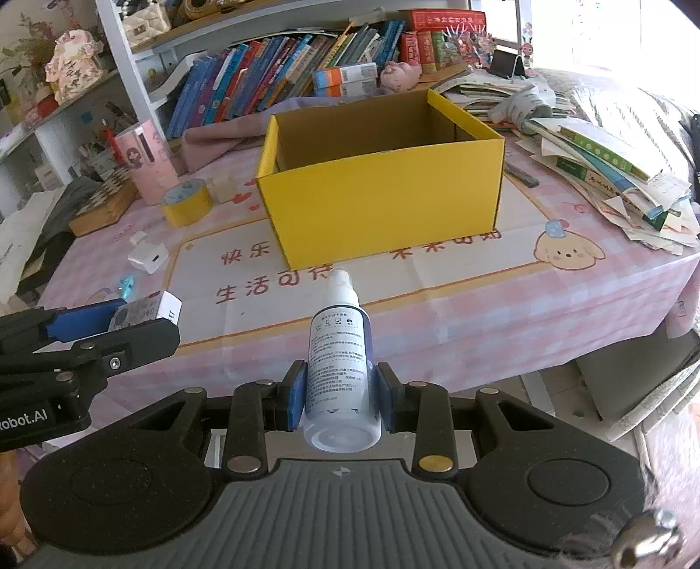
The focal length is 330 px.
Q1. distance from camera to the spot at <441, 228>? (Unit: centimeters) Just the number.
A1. 34

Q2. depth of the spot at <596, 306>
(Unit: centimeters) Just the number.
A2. 29

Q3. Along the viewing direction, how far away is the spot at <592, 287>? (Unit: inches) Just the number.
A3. 11

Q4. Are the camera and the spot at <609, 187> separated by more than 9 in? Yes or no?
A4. yes

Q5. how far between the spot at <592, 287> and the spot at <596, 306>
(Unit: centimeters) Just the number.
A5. 4

